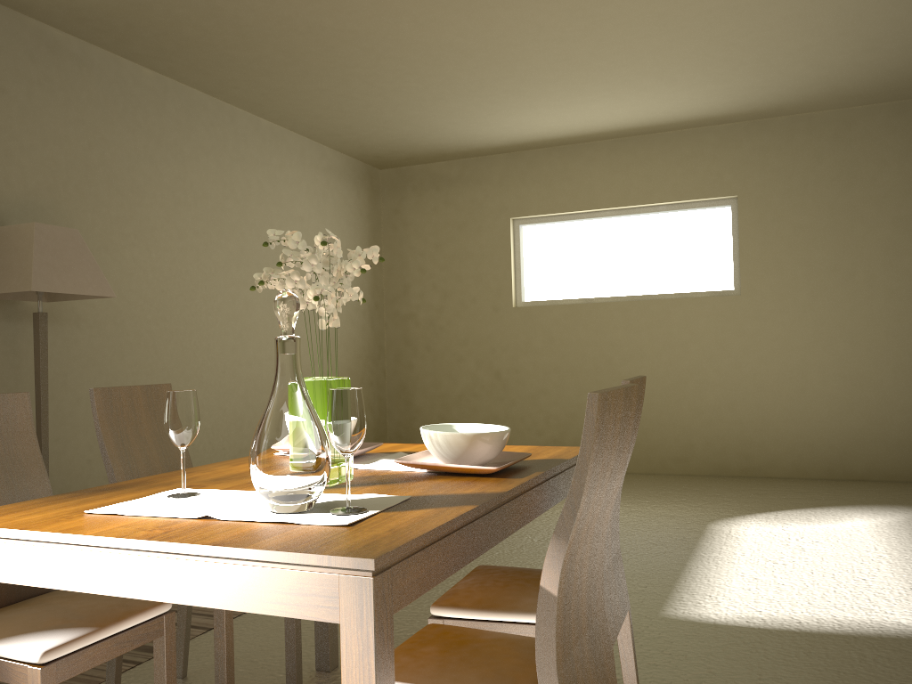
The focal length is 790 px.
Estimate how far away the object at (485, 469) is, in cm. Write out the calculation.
Edge pixels: (395, 460), (519, 462)
Physical span ≈ 32.0 cm
Span in pixels = √((519 − 395)² + (462 − 460)²) = 124 px
Distance from the camera = focal length × physical span / span in pixels = 790 × 32.0 / 124 = 203.9 cm
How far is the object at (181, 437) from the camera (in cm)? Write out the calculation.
Edge pixels: (181, 390), (185, 497)
Physical span ≈ 23.7 cm
Span in pixels = √((185 − 181)² + (497 − 390)²) = 107 px
Distance from the camera = focal length × physical span / span in pixels = 790 × 23.7 / 107 = 175.0 cm
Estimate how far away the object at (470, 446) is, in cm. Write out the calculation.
Edge pixels: (421, 437), (508, 437)
Physical span ≈ 22.5 cm
Span in pixels = 508 − 421 = 87 px
Distance from the camera = focal length × physical span / span in pixels = 790 × 22.5 / 87 = 204.3 cm
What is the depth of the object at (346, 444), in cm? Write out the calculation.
Edge pixels: (346, 388), (346, 516)
Physical span ≈ 24.2 cm
Span in pixels = 516 − 388 = 128 px
Distance from the camera = focal length × physical span / span in pixels = 790 × 24.2 / 128 = 149.4 cm
